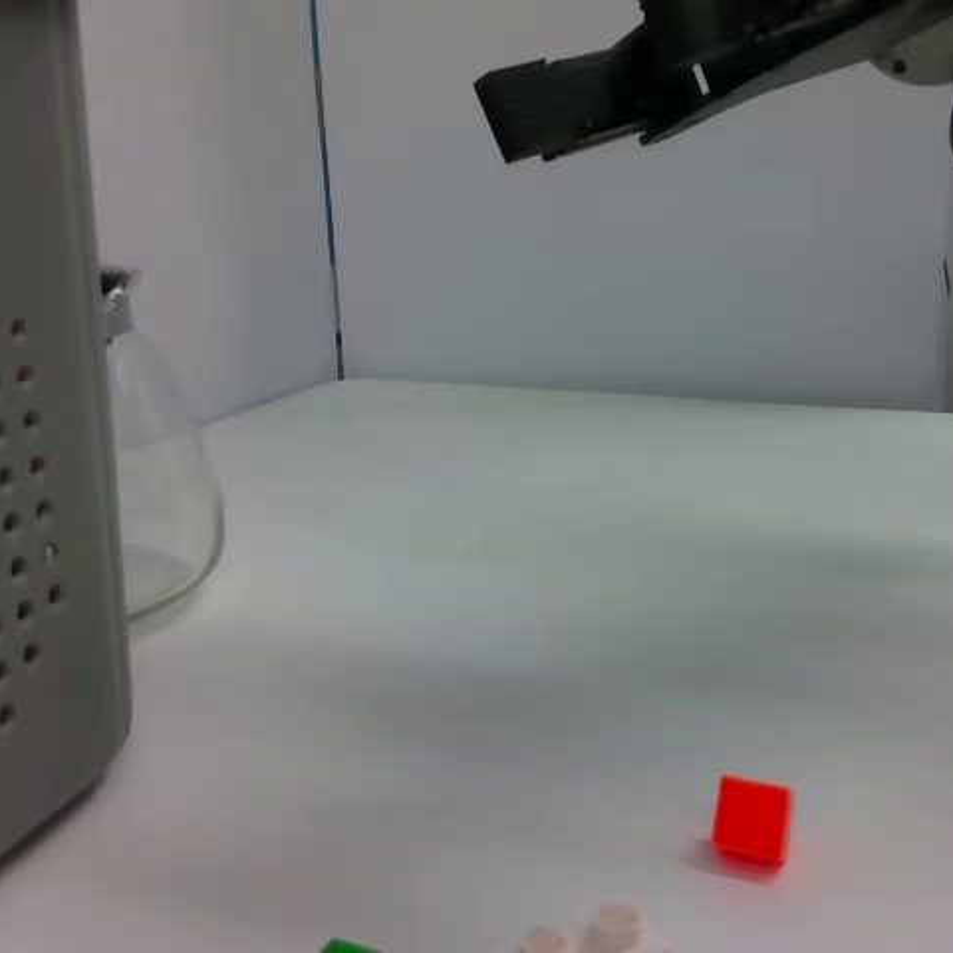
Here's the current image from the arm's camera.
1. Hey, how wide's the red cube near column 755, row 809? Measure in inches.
0.6 in.
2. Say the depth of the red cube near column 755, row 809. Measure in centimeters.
27.5 cm.
